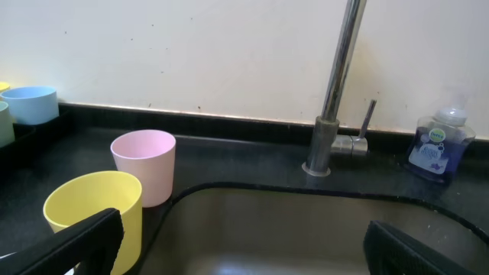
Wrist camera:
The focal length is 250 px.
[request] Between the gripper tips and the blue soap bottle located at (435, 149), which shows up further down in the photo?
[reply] The gripper tips.
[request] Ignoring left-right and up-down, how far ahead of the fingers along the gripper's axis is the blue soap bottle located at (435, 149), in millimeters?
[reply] 266 mm.
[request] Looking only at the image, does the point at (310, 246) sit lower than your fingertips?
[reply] Yes.
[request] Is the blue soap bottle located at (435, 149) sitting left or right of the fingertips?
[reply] Right.
